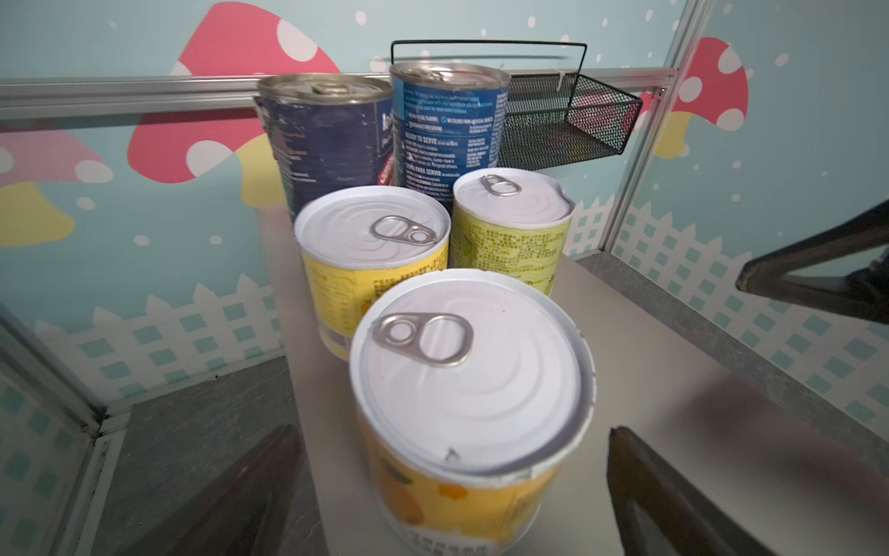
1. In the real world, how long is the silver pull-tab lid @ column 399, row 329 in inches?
1.3 in
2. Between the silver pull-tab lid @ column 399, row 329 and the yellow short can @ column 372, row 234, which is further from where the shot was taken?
the yellow short can
